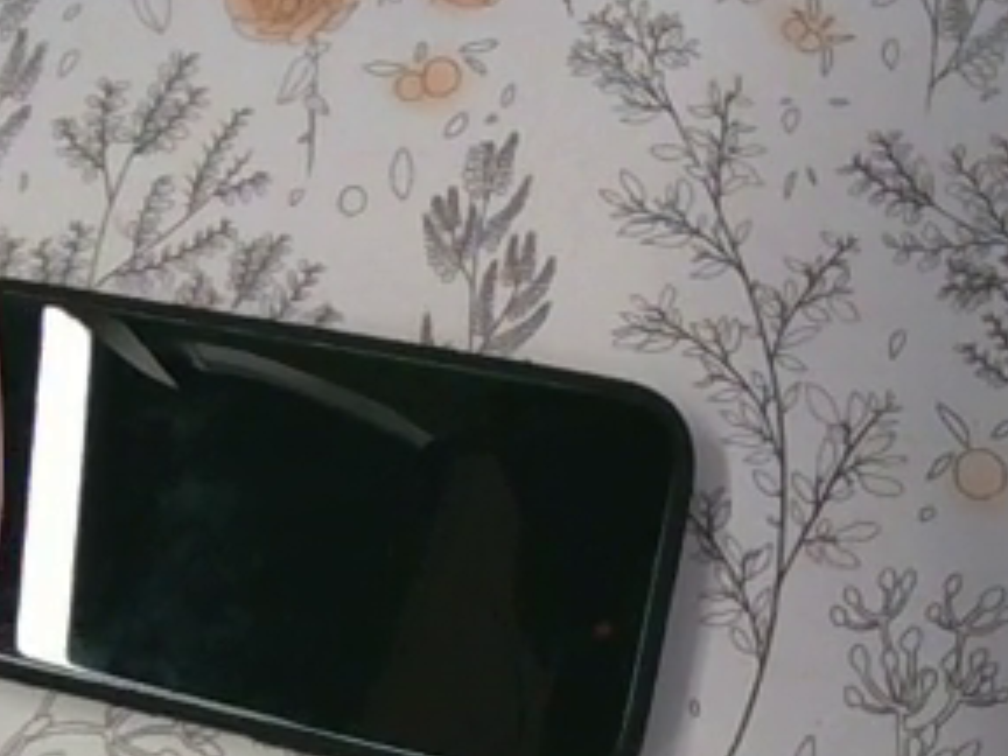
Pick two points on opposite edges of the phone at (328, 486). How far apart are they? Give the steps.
Real size ≈ 7.7 cm
Edge pixels: (285, 748), (354, 334)
Size in pixels = √((354 - 285)² + (748 - 334)²) = 420 px
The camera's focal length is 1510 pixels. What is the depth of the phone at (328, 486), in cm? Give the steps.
Depth = focal length · real size / size in pixels = 1510 · 7.7 / 420 = 27.7 cm
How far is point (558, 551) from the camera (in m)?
0.26
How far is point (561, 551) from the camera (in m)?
0.26
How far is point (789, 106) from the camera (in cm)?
29.2
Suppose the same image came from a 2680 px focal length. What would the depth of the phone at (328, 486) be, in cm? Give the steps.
Depth = focal length · real size / size in pixels = 2680 · 7.7 / 420 = 49.1 cm
